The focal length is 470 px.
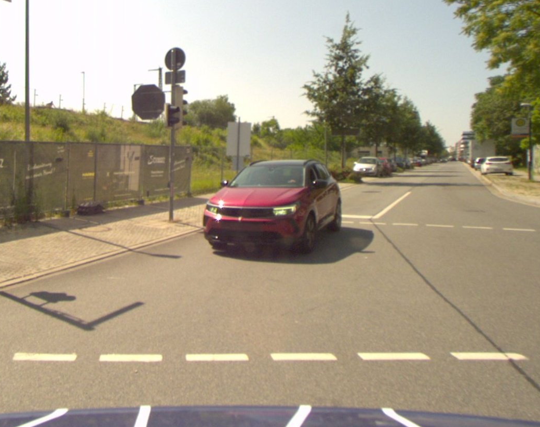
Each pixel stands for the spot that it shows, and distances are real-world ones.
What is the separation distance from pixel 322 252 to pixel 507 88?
775 inches

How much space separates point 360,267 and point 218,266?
2227mm

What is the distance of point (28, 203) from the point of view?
10279 millimetres

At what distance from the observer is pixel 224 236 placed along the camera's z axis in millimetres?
8536

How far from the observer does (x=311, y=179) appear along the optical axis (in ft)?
31.4

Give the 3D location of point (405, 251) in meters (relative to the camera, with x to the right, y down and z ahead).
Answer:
(2.30, 0.65, 9.77)

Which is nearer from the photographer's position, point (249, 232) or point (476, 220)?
point (249, 232)

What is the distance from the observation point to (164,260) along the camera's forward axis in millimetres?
8327

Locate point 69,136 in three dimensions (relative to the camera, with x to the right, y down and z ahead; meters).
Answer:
(-12.06, -4.51, 26.19)

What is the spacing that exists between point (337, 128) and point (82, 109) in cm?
2401

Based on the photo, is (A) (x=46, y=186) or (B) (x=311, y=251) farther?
(A) (x=46, y=186)

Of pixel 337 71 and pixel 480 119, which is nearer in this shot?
pixel 337 71

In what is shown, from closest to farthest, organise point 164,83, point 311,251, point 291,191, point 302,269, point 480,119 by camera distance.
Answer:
point 302,269
point 311,251
point 291,191
point 164,83
point 480,119

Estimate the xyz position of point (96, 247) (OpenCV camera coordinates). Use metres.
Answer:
(-3.46, 0.70, 8.94)

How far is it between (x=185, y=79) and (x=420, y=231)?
6.49 m

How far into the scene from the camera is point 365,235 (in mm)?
11497

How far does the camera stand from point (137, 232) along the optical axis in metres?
10.6

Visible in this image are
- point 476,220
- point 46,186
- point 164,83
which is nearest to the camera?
point 46,186

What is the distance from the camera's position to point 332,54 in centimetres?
3120

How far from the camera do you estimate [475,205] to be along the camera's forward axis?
17.9 m

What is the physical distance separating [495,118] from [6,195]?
56.2m

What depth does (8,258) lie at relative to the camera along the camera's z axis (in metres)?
7.47

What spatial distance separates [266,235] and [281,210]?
492 mm
